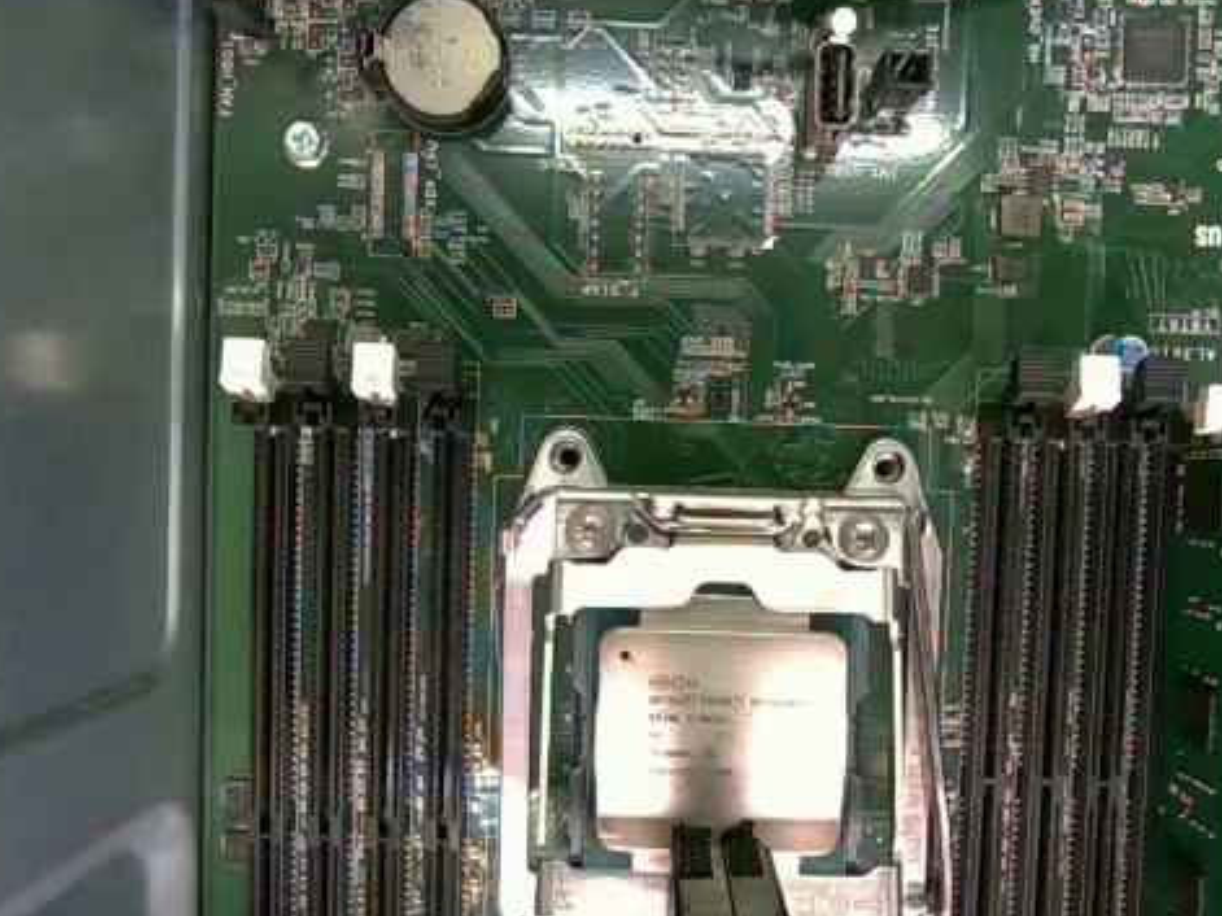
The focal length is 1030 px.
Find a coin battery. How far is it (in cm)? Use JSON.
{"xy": [439, 58], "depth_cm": 17.3}
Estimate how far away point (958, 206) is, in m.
0.181
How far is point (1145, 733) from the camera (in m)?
0.181
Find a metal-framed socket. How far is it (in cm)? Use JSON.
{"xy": [535, 740], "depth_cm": 18.2}
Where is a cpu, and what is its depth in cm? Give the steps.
Pixel: (714, 725)
Endpoints: (592, 724), (849, 727)
Size in the image = √((849 − 592)² + (727 − 724)²) = 257 px
Actual size ≈ 4.4 cm
Distance = focal length × actual size ÷ size in the image = 1030 × 4.4 ÷ 257 = 17.6 cm
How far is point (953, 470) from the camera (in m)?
0.183
